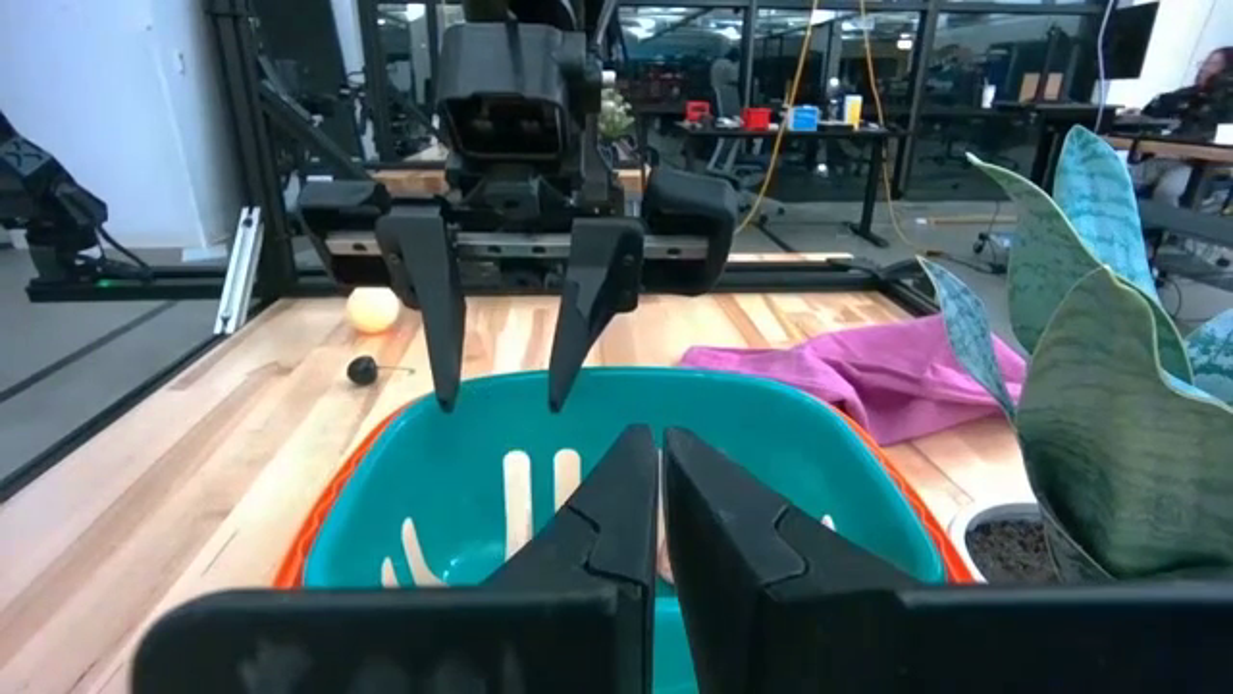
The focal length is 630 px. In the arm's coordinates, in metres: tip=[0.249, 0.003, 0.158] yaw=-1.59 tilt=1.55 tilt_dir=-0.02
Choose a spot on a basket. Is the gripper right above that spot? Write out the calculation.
Basket: pixel (420, 471)
Where the gripper would land: below the picture
Gap right in the picture ≈ -0.101 m
Gap up in the picture ≈ 0.163 m
Picture right, in the arm's axes = (cos(yaw), sin(yaw)) = (cos(-1.59), sin(-1.59)) = (-0.019, -1.000)
Picture up, in the arm's axes = (-sin(yaw), cos(yaw)) = (1.000, -0.019)
Move = gap right * picture right + gap up * picture up = -0.101 * (-0.019, -1.000) + 0.163 * (1.000, -0.019) = (0.165, 0.098) m
New position = tip + move = (0.249, 0.003) + (0.165, 0.098) = (0.414, 0.101) m
Length of the move = sqrt(0.165^2 + 0.098^2) = 0.192 m
Lined up (within 0.02 m)? 0.192 >= 0.02, so no
